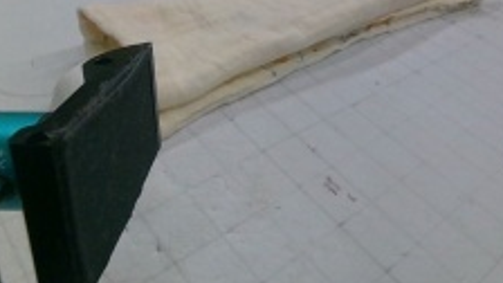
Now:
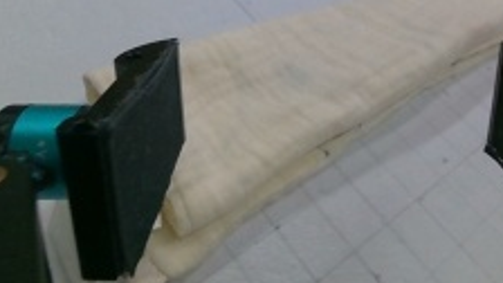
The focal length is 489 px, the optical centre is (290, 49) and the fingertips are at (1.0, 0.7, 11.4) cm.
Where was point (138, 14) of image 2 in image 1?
out of view
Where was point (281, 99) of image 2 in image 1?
[233, 32]
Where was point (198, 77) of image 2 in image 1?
[167, 19]
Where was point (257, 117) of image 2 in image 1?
[213, 42]
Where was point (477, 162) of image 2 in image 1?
[407, 86]
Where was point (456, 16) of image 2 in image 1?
out of view
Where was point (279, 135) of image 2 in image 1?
[230, 51]
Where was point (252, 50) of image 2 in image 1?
[212, 3]
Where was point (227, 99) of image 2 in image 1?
[191, 33]
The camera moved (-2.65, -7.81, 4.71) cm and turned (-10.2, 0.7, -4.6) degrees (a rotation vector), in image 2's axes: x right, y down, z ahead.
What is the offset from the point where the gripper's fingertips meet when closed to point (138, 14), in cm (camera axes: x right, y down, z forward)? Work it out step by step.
In image 1: out of view, so can't triangulate
Depth ≈ 24.8 cm
Right of the camera = (x - centre x) × depth / focal length = (138 - 290) × 24.8 / 489 = -7.7 cm
Down from the camera = (y - centre y) × depth / focal length = (14 - 49) × 24.8 / 489 = -1.8 cm
From the fingertips = (right, down, depth) - fingertips = (-7.7, -1.8, 24.8) - (1.0, 0.7, 11.4) = (-8.7, -2.5, 13.4) cm
Between the fingers? no
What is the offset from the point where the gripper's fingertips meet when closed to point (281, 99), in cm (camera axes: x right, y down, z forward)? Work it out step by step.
In image 1: (233, 32)
Lens distortion: small
With the camera's turn undone = (233, 32) rotated by (10.2, -0.7, 4.6) degrees = (231, -62)
Disparity in y = -62 - 99 = -161 px
Pixels from centre = -62 - 49 = -111 px
Depth = (focal length × move down - pixels from centre × move ahead) / disparity = (489 × (-7.81) - (-111) × 4.71) / (-161) = (-3819.09 - (-522.81)) / (-161) = -3296.28 / (-161) = 20.5 cm
Right of the camera = (x - centre x) × depth / focal length = (281 - 290) × 20.5 / 489 = -0.4 cm
Down from the camera = (y - centre y) × depth / focal length = (99 - 49) × 20.5 / 489 = 2.1 cm
From the fingertips = (right, down, depth) - fingertips = (-0.4, 2.1, 20.5) - (1.0, 0.7, 11.4) = (-1.4, 1.4, 9.1) cm
Between the fingers? no
